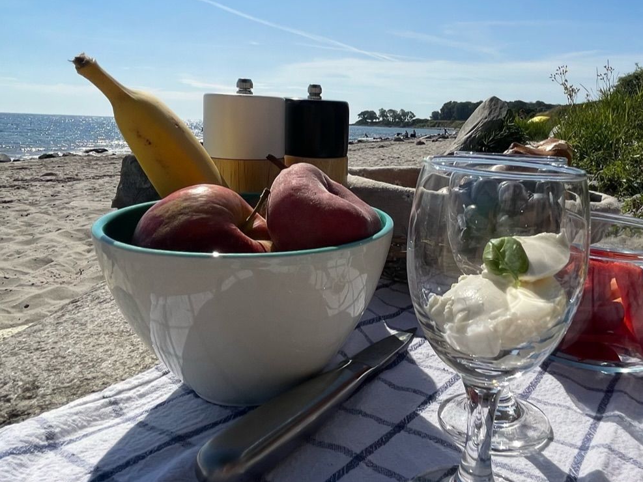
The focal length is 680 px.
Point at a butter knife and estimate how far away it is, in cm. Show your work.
Location: (286, 417)
Edge pixels: (201, 479), (410, 332)
Size in the image = sqrt((410 - 201)^2 + (479 - 332)^2) = 256 px
Real size: about 11.3 cm
Depth = focal length * real size / size in the image = 680 * 11.3 / 256 = 30.0 cm
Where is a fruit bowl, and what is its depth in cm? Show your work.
Location: (239, 307)
Edge pixels: (111, 291), (359, 318)
Size in the image = sqrt((359 - 111)^2 + (318 - 291)^2) = 249 px
Real size: about 11.7 cm
Depth = focal length * real size / size in the image = 680 * 11.7 / 249 = 32.0 cm
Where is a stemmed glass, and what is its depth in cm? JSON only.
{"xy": [490, 344], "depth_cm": 26.6}
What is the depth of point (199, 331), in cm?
31.1
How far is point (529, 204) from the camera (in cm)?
28.0
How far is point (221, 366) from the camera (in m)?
0.326
